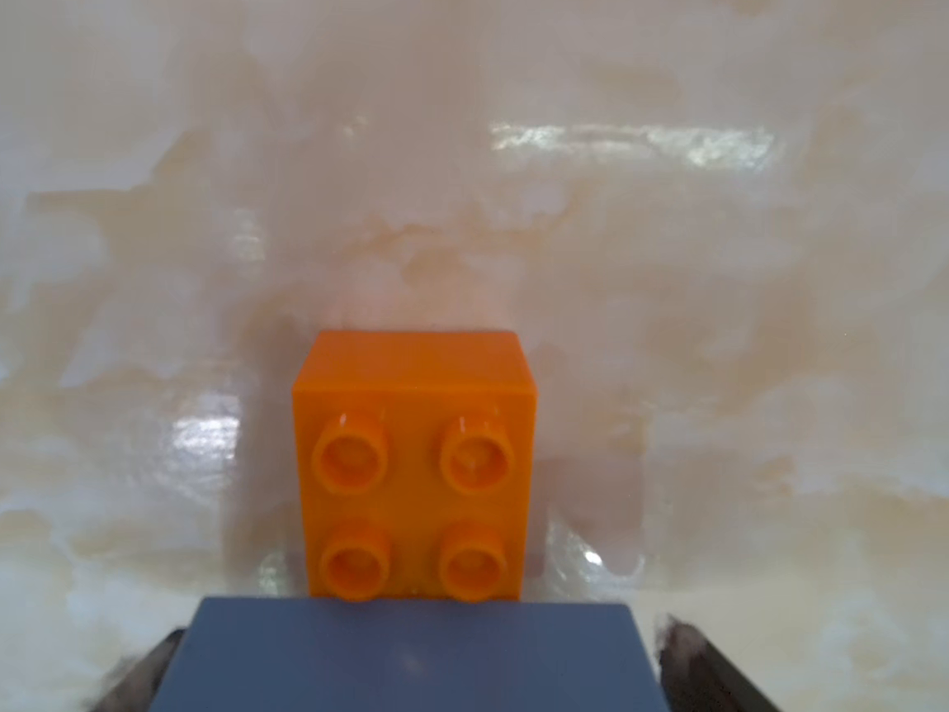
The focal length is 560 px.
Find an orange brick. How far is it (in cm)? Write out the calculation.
Position in the image: (413, 405)
Edges: (298, 465), (531, 465)
Apparent size = 531 − 298 = 233 px
Real size ≈ 3.1 cm
Depth = focal length × real size ÷ apparent size = 560 × 3.1 ÷ 233 = 7.5 cm
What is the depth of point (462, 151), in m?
0.081
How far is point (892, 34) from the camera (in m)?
0.076
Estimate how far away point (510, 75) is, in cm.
7.7
